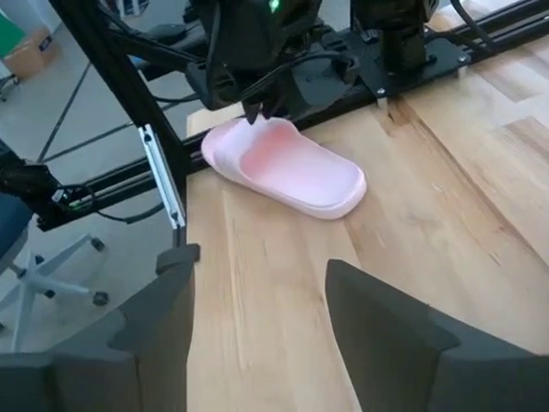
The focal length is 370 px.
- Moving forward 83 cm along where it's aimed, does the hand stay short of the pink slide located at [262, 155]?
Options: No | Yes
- No
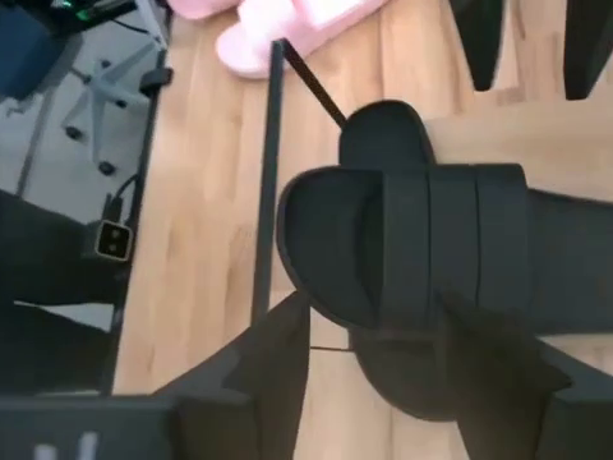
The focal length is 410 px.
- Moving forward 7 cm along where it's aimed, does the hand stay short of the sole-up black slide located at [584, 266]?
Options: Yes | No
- Yes
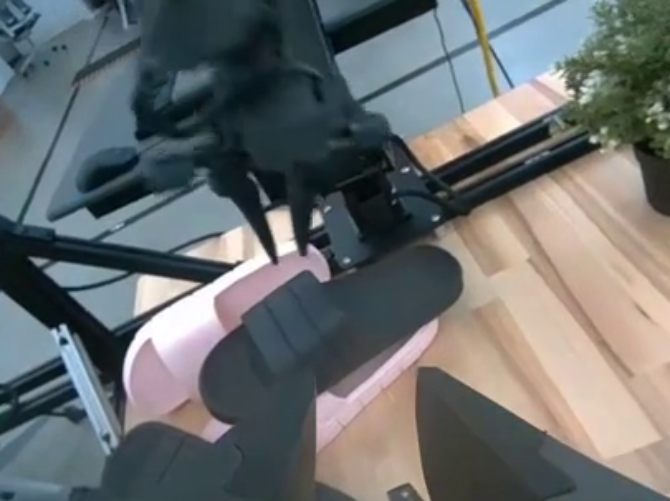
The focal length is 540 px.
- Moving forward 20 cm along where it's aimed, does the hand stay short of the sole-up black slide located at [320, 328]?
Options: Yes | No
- Yes
